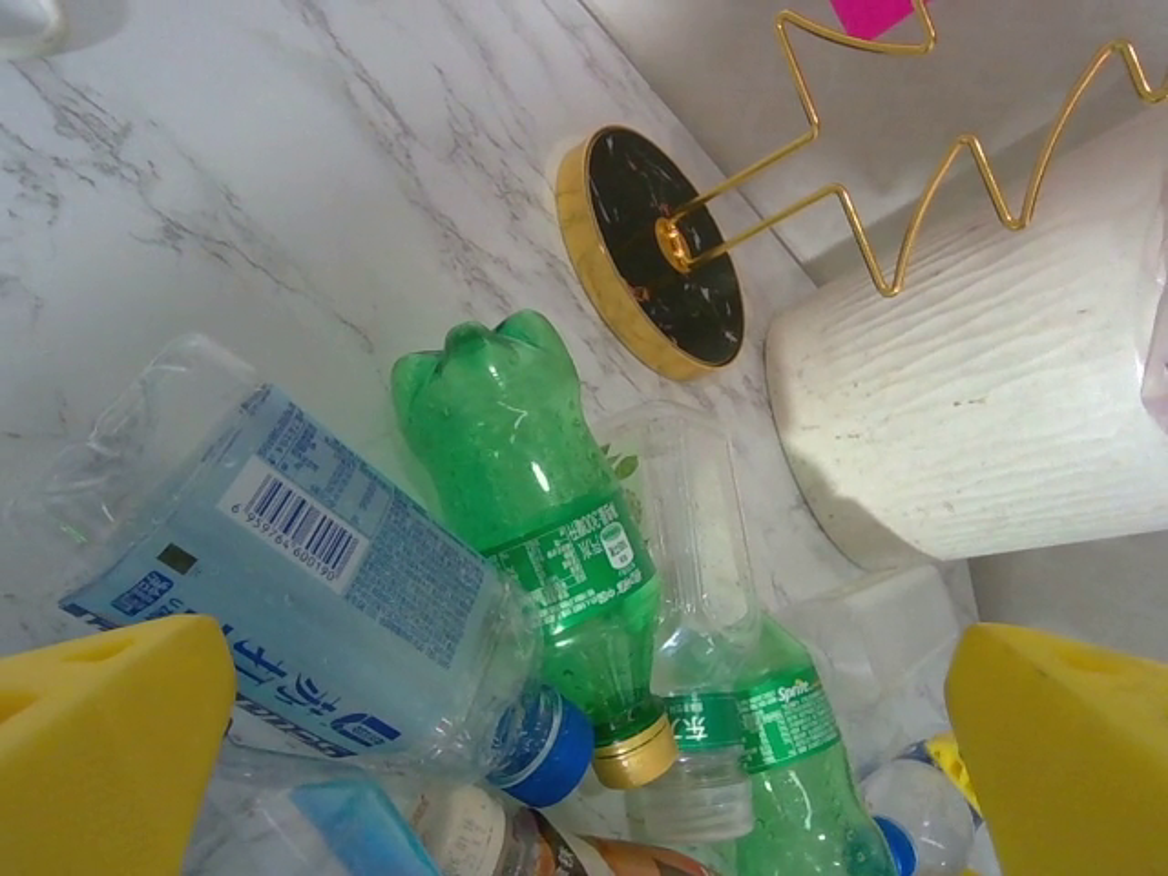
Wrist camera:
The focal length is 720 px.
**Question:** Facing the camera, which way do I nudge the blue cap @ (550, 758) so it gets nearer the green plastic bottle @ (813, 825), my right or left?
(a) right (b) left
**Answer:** b

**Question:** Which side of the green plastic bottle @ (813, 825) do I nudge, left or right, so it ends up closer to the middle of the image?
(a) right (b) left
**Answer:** a

